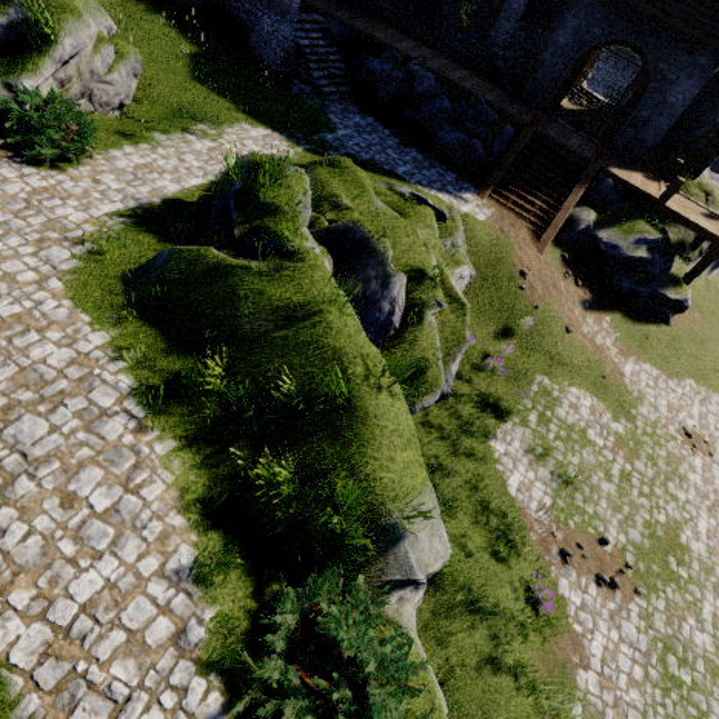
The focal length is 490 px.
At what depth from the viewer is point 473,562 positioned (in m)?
10.6

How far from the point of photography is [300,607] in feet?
21.1

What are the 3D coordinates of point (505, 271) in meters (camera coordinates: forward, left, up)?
(17.89, -5.19, 3.13)

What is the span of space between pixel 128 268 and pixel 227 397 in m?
3.57

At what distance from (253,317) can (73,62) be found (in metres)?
8.86

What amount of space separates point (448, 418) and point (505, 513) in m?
2.86

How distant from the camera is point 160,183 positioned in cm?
1181

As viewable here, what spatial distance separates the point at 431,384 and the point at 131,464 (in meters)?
7.85

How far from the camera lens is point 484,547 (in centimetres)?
1111

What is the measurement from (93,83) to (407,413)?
1149 centimetres

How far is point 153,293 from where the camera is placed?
8655mm

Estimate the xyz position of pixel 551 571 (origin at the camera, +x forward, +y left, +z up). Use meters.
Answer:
(11.44, -4.37, -4.86)

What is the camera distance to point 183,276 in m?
8.77

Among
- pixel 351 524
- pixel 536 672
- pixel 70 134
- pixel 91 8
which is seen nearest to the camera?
pixel 351 524

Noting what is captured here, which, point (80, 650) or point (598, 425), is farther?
point (598, 425)

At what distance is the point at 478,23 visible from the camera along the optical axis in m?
24.7

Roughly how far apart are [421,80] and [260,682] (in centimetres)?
2165

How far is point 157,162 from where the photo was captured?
12445mm

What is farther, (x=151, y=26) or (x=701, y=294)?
(x=701, y=294)

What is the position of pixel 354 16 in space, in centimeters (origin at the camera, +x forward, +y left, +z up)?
(2292, 25, 1590)

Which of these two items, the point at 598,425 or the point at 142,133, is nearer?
the point at 142,133

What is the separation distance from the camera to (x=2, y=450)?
6.10 metres

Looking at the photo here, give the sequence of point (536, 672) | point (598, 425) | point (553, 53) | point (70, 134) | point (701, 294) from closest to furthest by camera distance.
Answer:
1. point (536, 672)
2. point (70, 134)
3. point (598, 425)
4. point (553, 53)
5. point (701, 294)
